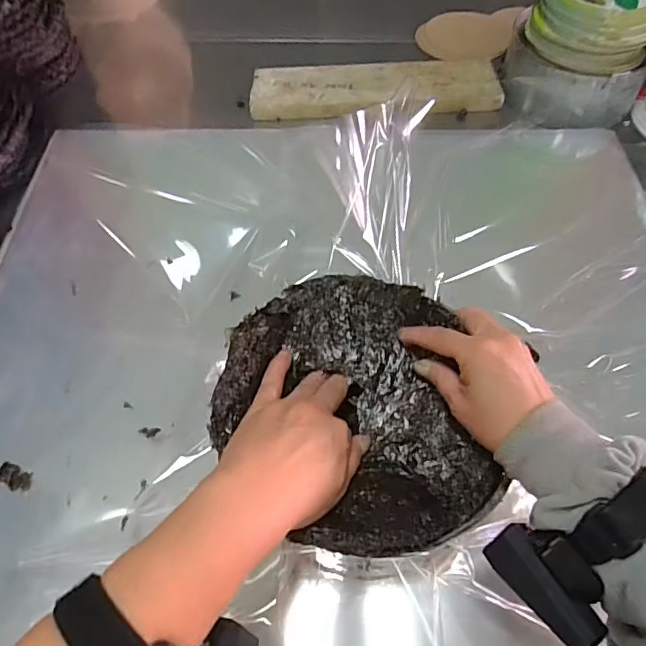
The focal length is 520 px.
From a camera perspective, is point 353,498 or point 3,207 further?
point 3,207

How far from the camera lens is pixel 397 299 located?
389 mm

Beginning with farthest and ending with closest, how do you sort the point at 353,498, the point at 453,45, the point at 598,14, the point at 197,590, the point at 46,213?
the point at 453,45 > the point at 46,213 > the point at 598,14 > the point at 353,498 > the point at 197,590

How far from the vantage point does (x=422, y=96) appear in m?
0.706

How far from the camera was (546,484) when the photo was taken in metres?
0.282

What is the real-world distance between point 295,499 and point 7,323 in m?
0.524

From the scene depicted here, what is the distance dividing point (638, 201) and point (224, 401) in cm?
58.4

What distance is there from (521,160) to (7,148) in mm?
667

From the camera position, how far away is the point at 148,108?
1.172 meters

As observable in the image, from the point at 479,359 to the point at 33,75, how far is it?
0.741 m

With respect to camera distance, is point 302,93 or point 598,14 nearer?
point 598,14

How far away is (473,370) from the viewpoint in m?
0.314

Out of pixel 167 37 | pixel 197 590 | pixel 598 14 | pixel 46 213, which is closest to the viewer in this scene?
pixel 197 590

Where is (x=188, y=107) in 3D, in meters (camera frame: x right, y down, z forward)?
(-0.309, -0.499, 1.253)

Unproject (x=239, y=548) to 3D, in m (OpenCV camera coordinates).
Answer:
(-0.040, 0.109, 0.251)

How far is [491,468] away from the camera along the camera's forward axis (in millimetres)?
330

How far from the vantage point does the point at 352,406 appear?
0.368 metres

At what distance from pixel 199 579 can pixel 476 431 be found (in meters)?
0.176

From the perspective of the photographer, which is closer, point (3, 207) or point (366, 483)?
point (366, 483)

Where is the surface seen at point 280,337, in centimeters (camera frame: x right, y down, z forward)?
(-3.0, 1.1, 38.3)

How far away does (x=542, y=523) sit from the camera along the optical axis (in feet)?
0.911

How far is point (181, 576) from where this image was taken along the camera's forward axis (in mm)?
234

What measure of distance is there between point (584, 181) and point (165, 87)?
2.969 feet
